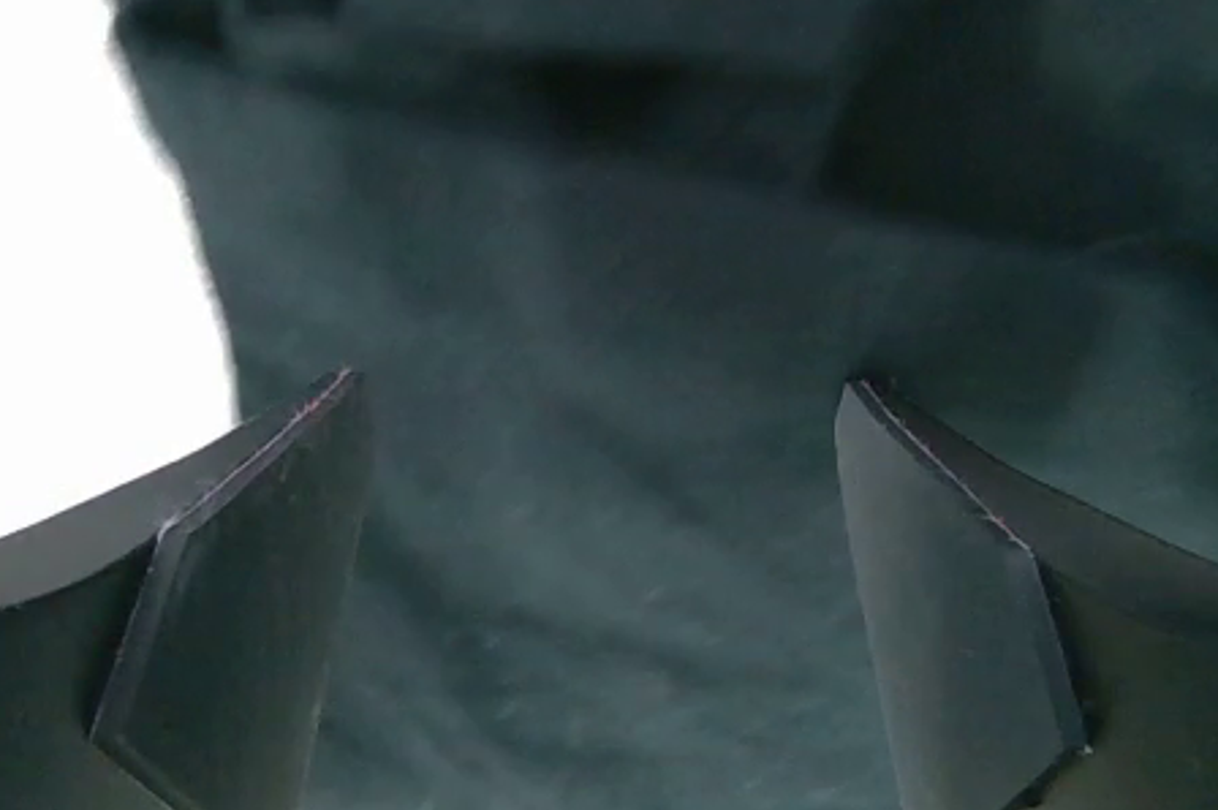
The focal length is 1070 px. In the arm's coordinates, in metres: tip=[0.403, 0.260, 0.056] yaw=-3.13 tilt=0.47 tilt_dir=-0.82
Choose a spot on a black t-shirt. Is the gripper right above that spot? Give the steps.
Black t-shirt: pixel (664, 23)
Spot straight below the gripper: (617, 361)
Gap right in the picture ≈ 0.008 m
Gap up in the picture ≈ 0.053 m
Picture right, in the arm's axes = (cos(yaw), sin(yaw)) = (cos(-3.13), sin(-3.13)) = (-1.000, -0.012)
Picture up, in the arm's axes = (-sin(yaw), cos(yaw)) = (0.012, -1.000)
Move = gap right * picture right + gap up * picture up = 0.008 * (-1.000, -0.012) + 0.053 * (0.012, -1.000) = (-0.007, -0.053) m
Target = tip + move = (0.403, 0.260) + (-0.007, -0.053) = (0.396, 0.207) m
Distance to move = sqrt((-0.007)^2 + (-0.053)^2) = 0.053 m
Lined up (within 0.02 m)? 0.053 >= 0.02, so no
